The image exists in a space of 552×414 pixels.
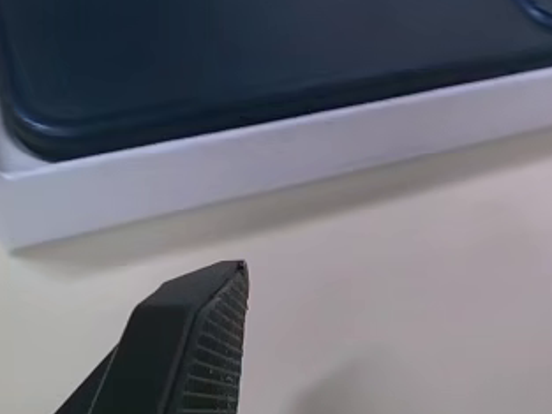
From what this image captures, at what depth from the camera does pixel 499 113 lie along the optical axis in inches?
6.67

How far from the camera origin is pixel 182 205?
151 mm

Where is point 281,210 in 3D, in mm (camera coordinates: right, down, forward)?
(1, 1, 157)

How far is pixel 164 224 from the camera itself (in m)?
0.15

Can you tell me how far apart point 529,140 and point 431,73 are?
0.04 metres

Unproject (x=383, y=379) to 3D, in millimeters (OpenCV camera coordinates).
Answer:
(20, 33, 130)

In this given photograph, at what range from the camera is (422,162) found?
6.75 inches

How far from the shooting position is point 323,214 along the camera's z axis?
158mm

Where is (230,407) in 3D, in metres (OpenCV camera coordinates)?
(-0.006, 0.025, 0.086)

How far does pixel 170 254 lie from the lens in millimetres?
148

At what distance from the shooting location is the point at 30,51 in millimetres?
144

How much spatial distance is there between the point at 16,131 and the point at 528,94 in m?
0.12

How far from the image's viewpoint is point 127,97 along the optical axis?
13.9cm

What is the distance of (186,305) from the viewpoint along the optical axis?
0.08m

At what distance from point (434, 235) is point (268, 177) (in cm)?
4.0

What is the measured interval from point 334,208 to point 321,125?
2.2cm

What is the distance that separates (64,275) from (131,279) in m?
0.01
